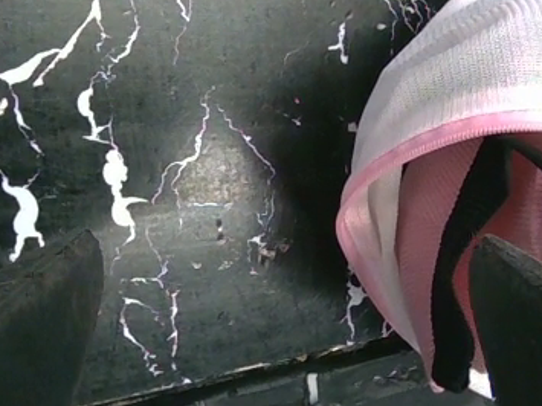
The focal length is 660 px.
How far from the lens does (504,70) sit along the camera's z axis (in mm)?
179

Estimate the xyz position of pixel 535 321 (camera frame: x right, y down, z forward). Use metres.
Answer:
(0.044, 0.020, 0.110)

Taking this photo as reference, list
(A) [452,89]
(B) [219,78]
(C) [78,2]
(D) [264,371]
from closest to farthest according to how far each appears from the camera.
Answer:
1. (A) [452,89]
2. (C) [78,2]
3. (B) [219,78]
4. (D) [264,371]

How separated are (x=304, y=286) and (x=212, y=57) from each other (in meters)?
0.103

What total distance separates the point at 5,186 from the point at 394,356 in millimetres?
186

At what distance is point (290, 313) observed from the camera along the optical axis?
0.922 ft

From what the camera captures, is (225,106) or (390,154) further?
(225,106)

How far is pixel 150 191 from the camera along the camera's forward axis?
249mm

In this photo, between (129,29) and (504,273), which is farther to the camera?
(129,29)

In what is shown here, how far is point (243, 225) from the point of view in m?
0.265

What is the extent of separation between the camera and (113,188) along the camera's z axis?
243 millimetres

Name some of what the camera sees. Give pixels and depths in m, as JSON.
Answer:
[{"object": "black strap", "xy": [448, 293], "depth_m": 0.198}]

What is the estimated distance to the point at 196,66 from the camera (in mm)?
244

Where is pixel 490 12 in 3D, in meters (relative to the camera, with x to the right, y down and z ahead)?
(0.068, -0.059, 0.199)

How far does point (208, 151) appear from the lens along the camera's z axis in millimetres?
253

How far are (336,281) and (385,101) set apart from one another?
4.14 inches

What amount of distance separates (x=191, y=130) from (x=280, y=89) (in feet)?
0.127

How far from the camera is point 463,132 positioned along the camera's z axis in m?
0.175
